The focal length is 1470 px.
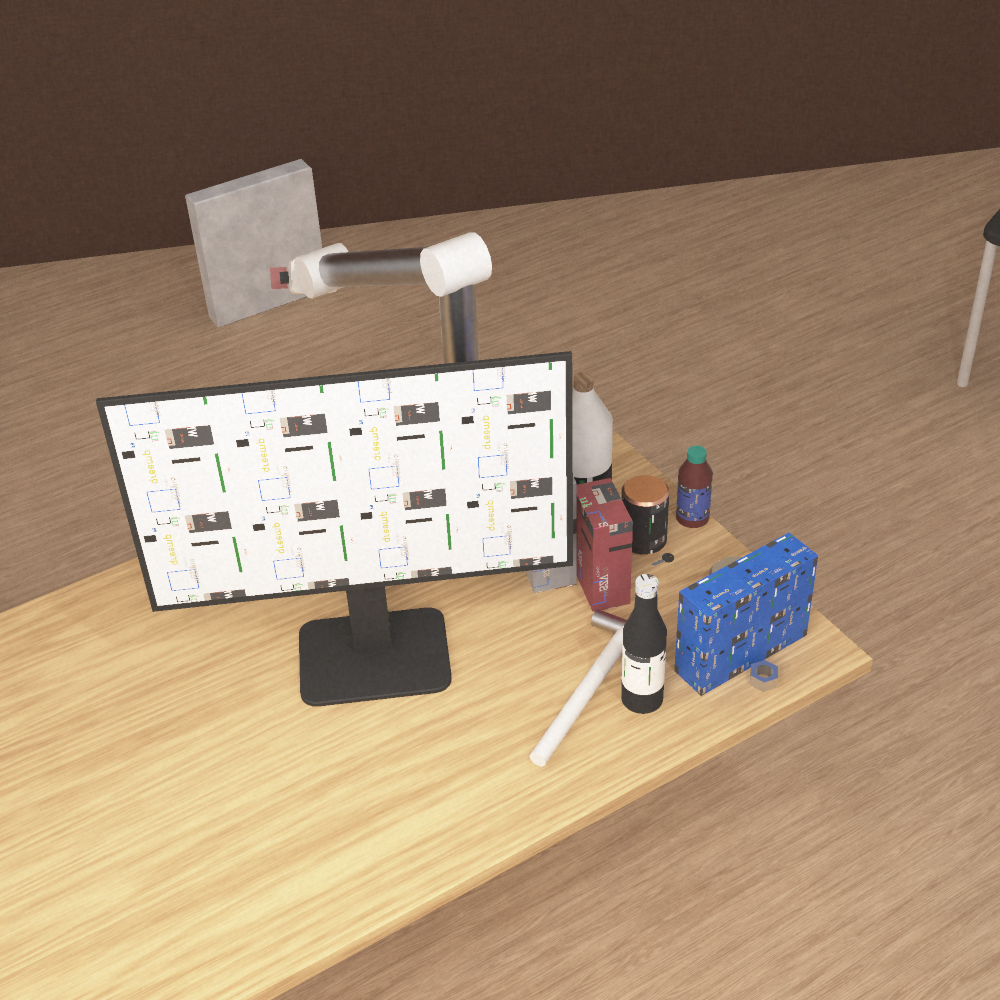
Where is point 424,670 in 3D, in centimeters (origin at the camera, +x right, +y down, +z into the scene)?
(-11.0, 24.9, 213.9)

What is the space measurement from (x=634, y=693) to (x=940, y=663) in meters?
1.30

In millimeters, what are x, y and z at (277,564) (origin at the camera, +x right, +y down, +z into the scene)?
(-307, 89, 2026)

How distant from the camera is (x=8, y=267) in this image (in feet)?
14.63

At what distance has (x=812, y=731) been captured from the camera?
9.783 ft

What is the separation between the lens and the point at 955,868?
2.72 m

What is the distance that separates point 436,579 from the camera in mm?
2081

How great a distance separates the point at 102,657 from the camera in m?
2.20

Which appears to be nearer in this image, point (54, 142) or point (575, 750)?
point (575, 750)

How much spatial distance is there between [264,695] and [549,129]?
2791mm

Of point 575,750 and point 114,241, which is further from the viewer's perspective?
point 114,241

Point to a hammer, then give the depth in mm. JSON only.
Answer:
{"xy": [583, 688], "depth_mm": 2081}

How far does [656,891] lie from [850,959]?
362 millimetres

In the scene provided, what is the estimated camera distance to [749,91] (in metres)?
4.52

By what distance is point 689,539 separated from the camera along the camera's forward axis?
2346mm

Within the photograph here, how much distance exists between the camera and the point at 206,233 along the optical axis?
397.6 cm

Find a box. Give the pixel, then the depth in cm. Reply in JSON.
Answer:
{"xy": [744, 613], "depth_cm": 204.0}

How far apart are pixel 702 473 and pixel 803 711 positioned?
918 millimetres

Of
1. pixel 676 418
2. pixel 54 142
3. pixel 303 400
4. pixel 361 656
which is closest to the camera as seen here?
pixel 303 400
